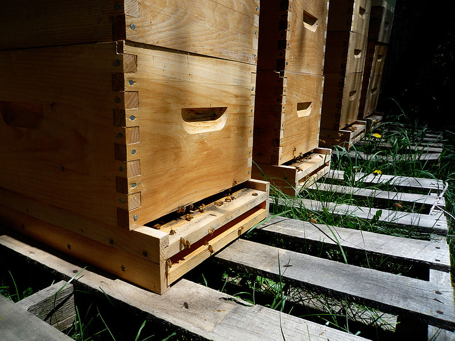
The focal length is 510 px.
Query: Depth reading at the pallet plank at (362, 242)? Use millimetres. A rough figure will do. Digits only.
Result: 1075
